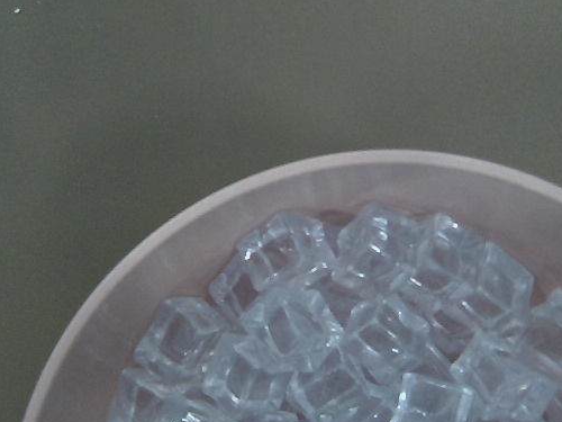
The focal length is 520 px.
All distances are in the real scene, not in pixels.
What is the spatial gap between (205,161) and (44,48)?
0.09 m

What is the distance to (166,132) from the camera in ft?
0.78

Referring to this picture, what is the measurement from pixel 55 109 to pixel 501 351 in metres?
0.21

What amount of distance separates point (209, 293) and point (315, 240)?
41 millimetres

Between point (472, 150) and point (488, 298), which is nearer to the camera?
point (488, 298)

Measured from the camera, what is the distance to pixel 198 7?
0.24 meters

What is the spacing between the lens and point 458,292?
0.17 metres

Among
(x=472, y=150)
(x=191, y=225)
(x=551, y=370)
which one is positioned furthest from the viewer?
(x=472, y=150)

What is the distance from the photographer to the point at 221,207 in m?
0.14

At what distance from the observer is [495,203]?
154mm

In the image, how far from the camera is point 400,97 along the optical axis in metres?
0.24

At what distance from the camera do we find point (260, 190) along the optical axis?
13.9 centimetres

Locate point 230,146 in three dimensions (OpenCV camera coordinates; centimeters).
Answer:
(-2.2, -2.9, 23.7)

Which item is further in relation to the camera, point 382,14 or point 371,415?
point 382,14

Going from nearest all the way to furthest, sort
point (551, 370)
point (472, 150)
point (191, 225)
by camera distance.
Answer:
1. point (191, 225)
2. point (551, 370)
3. point (472, 150)

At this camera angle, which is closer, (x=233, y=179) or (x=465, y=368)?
(x=465, y=368)

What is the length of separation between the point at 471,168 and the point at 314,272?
0.202ft

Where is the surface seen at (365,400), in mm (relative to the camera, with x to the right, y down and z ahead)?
(28, 63, 172)

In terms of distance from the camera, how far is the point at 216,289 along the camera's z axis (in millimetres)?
178

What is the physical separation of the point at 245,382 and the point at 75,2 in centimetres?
18.7

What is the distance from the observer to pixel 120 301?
14.4 centimetres

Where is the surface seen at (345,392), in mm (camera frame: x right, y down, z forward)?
(22, 60, 172)

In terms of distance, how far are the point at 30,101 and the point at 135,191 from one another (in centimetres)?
6.4
